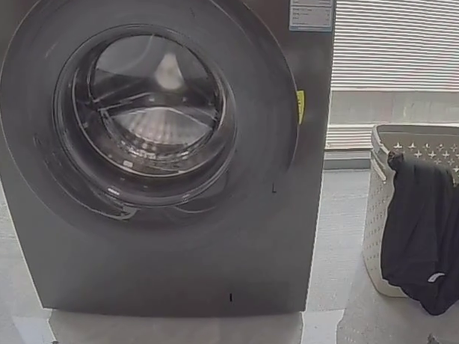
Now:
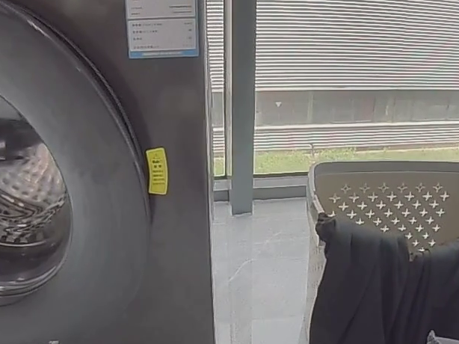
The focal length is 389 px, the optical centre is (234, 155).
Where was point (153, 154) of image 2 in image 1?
[299, 94]
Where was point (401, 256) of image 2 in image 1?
[448, 181]
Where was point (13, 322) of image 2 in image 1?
[158, 234]
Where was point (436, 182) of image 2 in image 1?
out of view
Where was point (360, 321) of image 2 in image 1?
[420, 230]
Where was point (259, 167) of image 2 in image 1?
hidden
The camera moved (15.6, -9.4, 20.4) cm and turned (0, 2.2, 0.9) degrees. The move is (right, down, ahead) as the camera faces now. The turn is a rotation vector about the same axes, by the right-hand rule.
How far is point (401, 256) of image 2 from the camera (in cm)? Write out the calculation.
Same point in image 1: (448, 181)
Lens distortion: too large to triangulate
Estimated depth ≈ 49.9 cm
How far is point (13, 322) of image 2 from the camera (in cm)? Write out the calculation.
Same point in image 1: (158, 234)
Lens distortion: too large to triangulate
Estimated depth ≈ 49.2 cm
